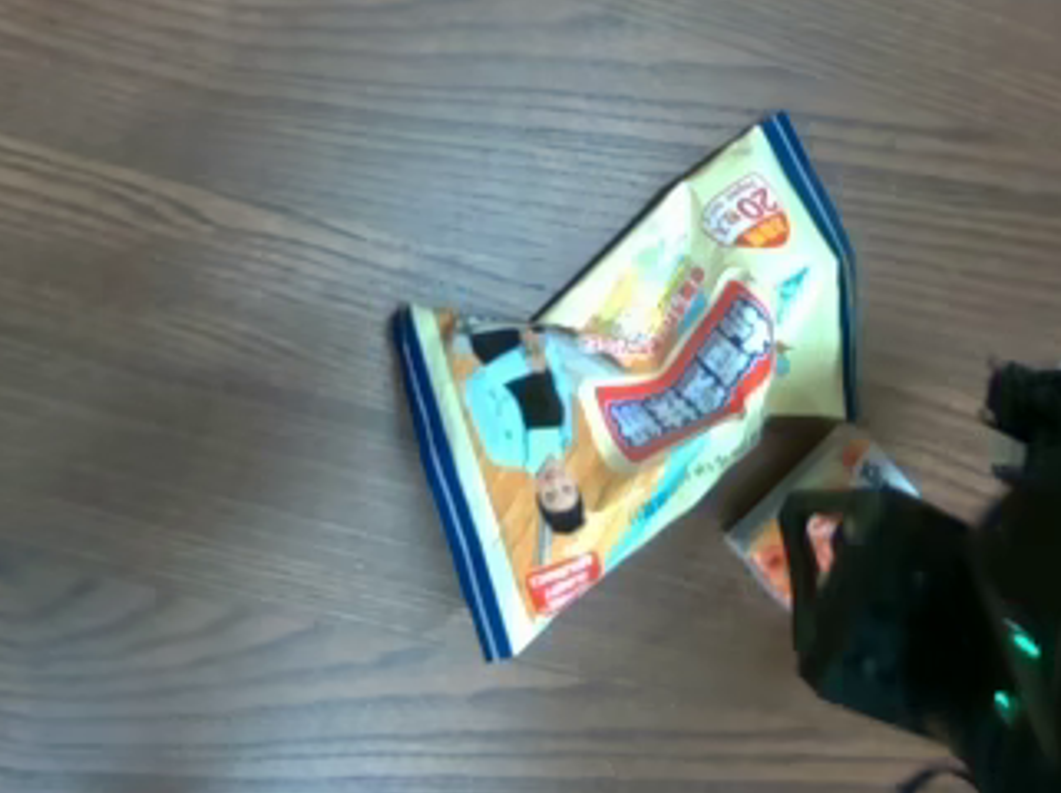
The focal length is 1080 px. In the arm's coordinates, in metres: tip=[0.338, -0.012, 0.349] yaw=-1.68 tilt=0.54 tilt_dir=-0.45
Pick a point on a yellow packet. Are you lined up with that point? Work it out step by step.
Yellow packet: pixel (593, 408)
Going straight down, the gripper lands at: (306, 368)
Gap right in the picture ≈ 0.109 m
Gap up in the picture ≈ -0.013 m
Picture right, in the arm's axes = (cos(yaw), sin(yaw)) = (cos(-1.68), sin(-1.68)) = (-0.109, -0.994)
Picture up, in the arm's axes = (-sin(yaw), cos(yaw)) = (0.994, -0.109)
Move = gap right × picture right + gap up × picture up = 0.109 × (-0.109, -0.994) + (-0.013) × (0.994, -0.109) = (-0.025, -0.107) m
New position = tip + move = (0.338, -0.012) + (-0.025, -0.107) = (0.313, -0.119) m
Length of the move = √((-0.025)² + (-0.107)²) = 0.110 m
Lined up (within 0.02 m)? 0.110 ≥ 0.02, so no
